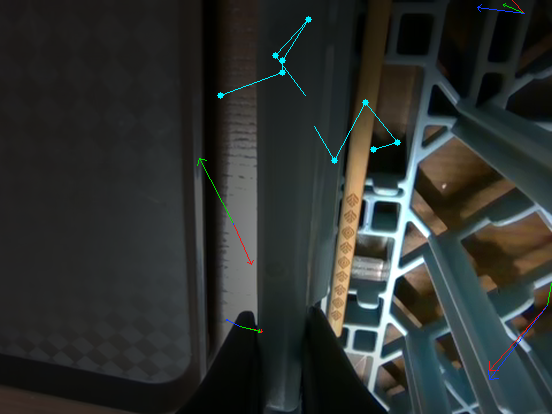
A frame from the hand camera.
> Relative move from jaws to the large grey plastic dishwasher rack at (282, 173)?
Right by 0.2 cm, up by 5.1 cm, back by 1.6 cm.
